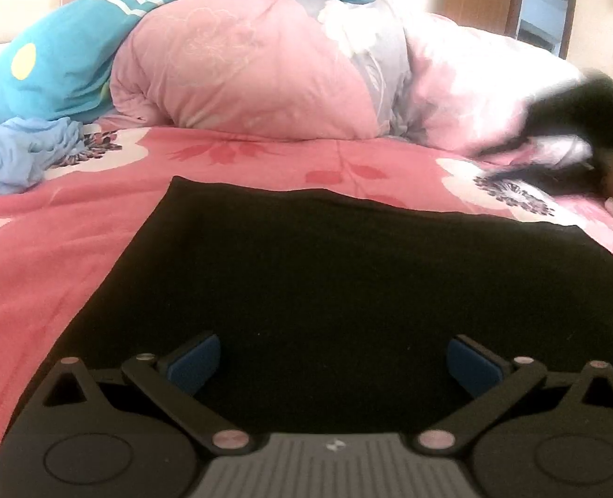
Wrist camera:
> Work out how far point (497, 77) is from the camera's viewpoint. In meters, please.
Roughly 0.457 m.
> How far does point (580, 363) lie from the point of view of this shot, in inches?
Point (580, 363) sits about 5.8 in away.
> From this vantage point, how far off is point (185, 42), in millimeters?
381 mm or so.
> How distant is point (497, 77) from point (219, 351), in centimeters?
They're about 57.3 cm apart.
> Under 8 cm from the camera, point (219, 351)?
No.
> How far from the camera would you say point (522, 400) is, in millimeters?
Depth: 69 mm.
